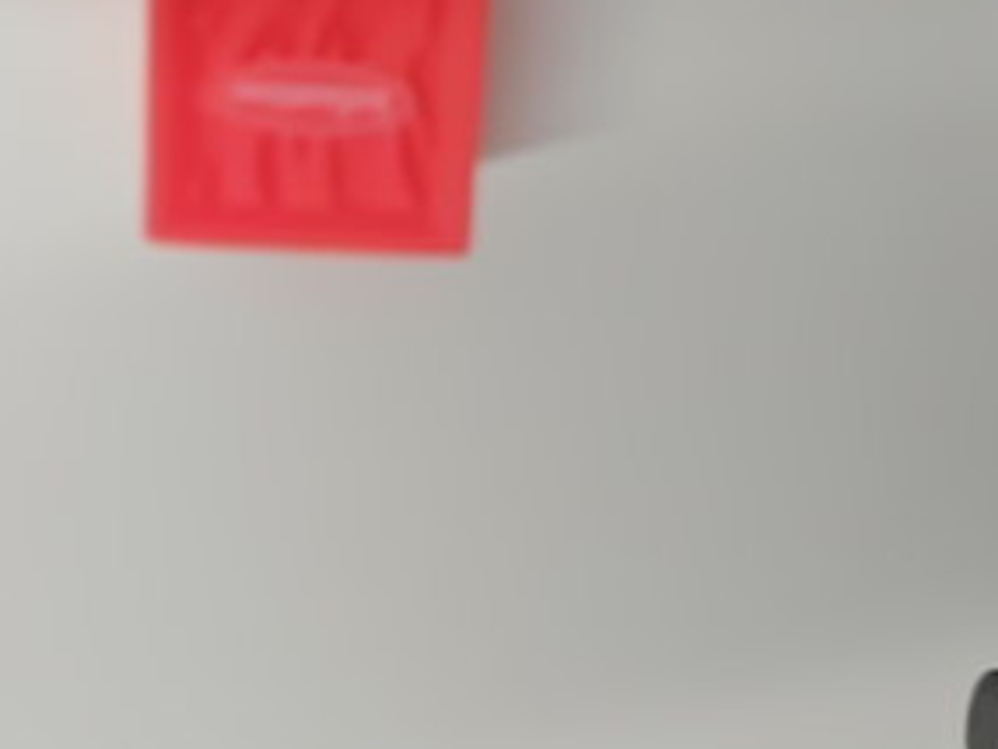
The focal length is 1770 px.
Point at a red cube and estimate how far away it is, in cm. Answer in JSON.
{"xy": [320, 15], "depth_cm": 28.0}
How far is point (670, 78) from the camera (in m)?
0.335
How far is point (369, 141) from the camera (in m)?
0.286
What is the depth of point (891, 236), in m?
0.343
